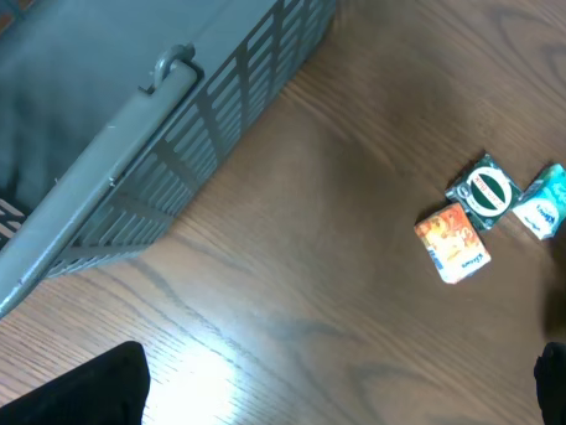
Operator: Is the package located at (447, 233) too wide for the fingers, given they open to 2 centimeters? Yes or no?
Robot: yes
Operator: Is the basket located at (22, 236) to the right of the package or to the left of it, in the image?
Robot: left
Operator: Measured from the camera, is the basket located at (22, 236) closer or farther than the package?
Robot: closer
